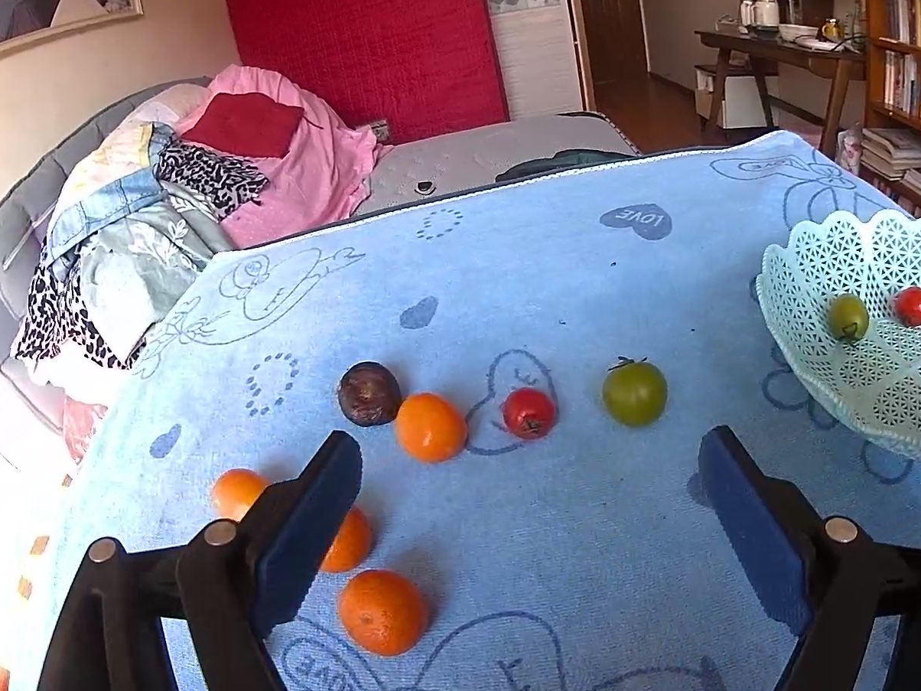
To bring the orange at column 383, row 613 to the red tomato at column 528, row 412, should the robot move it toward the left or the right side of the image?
Right
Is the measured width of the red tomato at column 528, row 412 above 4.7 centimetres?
No
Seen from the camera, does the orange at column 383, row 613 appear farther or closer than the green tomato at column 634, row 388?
Closer
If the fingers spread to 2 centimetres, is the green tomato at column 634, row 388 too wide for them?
Yes
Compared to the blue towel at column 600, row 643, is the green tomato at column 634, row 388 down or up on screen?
Up
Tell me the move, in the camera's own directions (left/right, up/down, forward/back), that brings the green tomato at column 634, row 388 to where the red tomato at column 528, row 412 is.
Left: 5.5 centimetres, down: 1.4 centimetres, forward: 0.7 centimetres
